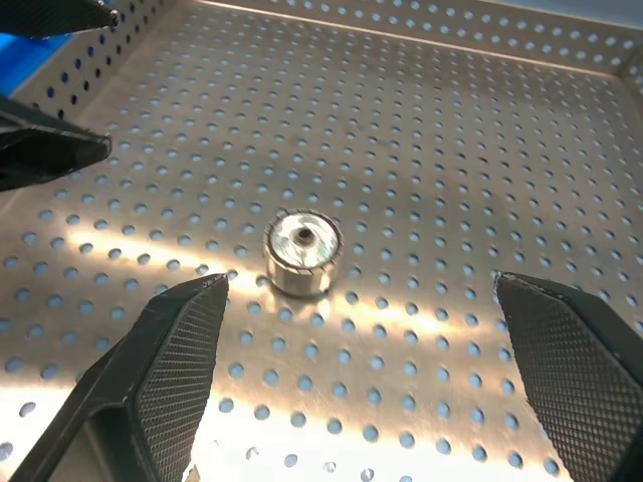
Q: Does the gap between the lens and the point at (291, 464) exceed 0.074 meters?
A: yes
Q: How far does the camera sit from the point at (64, 93)? Measure in metres. Round it.
A: 0.26 meters from the camera.
Q: How much distance separates the camera from the point at (236, 302)? Measure in metres. Round it.
A: It's 0.21 meters away.
Q: How far away from the viewer does the point at (264, 96) sit? Measure in metres. Round it.
A: I'd estimate 0.32 meters.
